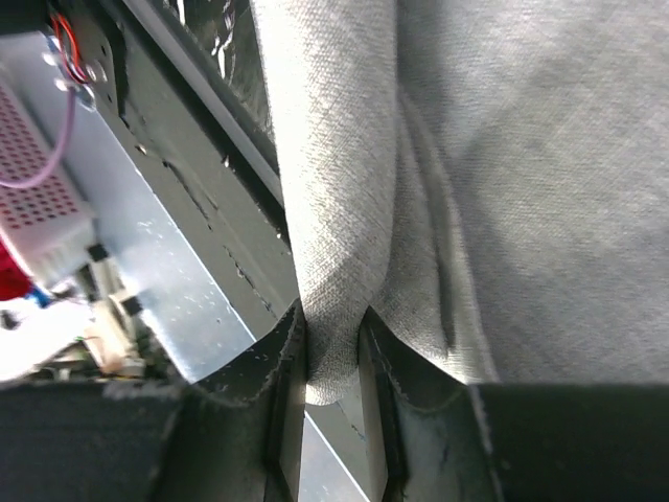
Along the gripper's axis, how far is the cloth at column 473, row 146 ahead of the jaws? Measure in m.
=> 0.014 metres
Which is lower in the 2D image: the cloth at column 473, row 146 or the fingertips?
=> the fingertips
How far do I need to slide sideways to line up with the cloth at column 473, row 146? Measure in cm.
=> 3.9 centimetres right
